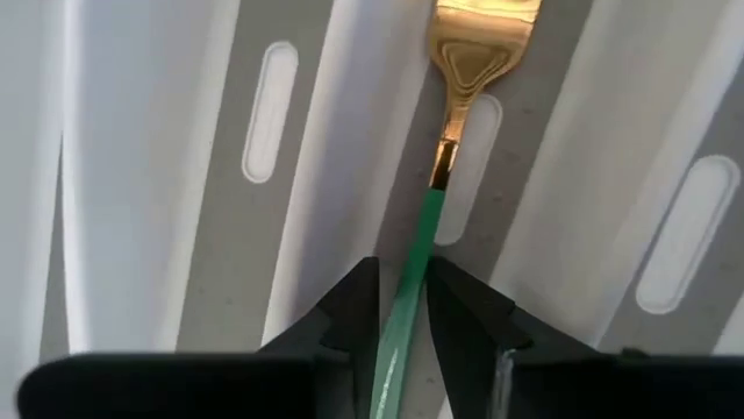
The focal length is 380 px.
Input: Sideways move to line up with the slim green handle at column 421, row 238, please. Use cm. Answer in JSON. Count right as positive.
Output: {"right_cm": 0.3}
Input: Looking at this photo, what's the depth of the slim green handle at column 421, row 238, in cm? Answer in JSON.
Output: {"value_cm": 10.0}
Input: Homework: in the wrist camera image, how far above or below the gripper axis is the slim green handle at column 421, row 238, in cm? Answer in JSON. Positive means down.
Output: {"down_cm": -1.4}
